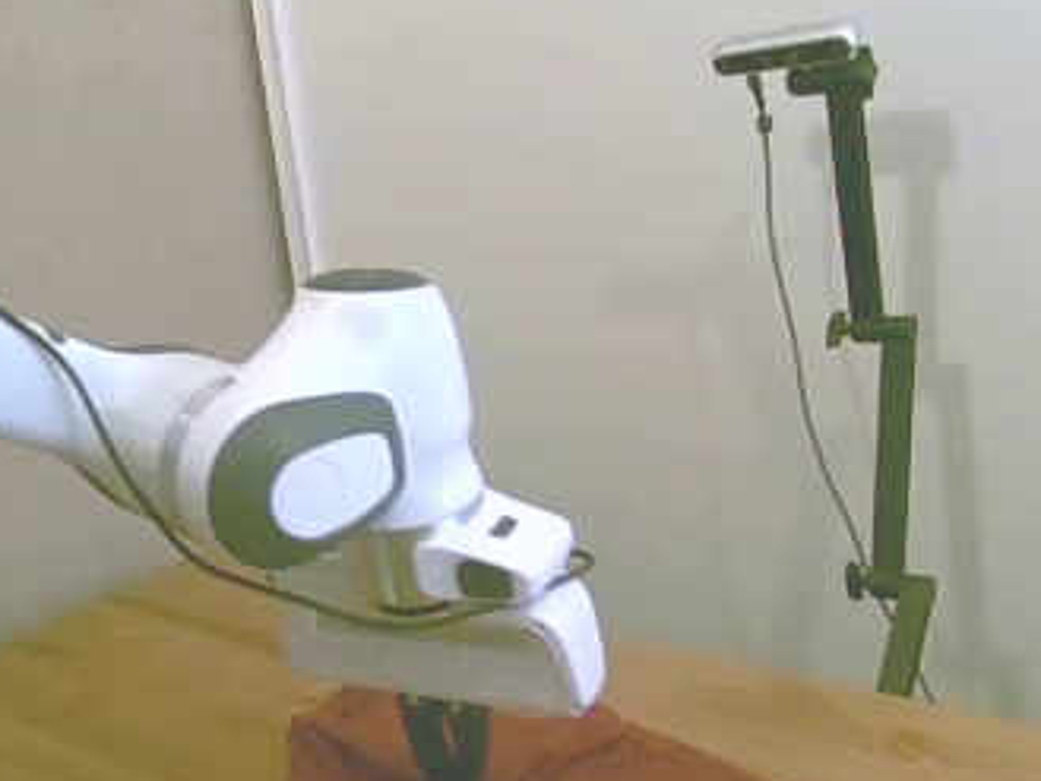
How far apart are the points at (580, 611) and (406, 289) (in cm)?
19.9
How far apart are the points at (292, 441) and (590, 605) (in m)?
0.205
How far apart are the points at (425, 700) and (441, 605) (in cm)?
8.2
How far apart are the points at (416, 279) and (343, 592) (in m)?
0.199
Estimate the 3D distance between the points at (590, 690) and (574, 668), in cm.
1.7
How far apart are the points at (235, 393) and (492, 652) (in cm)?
21.4
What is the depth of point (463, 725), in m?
0.743
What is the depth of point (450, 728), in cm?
74.9
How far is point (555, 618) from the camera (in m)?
0.665
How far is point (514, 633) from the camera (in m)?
0.693
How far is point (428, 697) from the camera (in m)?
0.747
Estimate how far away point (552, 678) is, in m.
0.689
